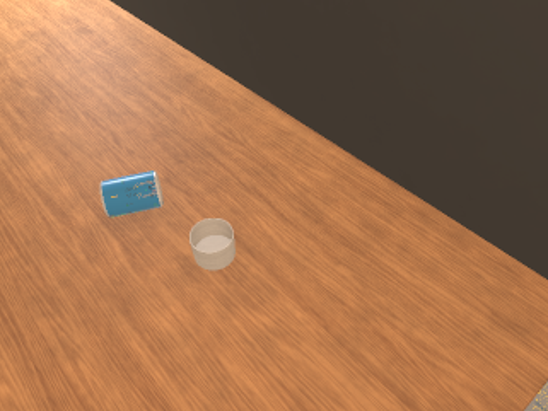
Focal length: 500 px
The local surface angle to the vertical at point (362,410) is 90°.
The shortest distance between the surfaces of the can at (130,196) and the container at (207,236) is 11 centimetres.
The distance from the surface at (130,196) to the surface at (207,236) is 16 centimetres.
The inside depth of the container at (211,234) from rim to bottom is 5 centimetres.
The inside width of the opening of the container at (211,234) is 8 centimetres.
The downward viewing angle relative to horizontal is 48°.
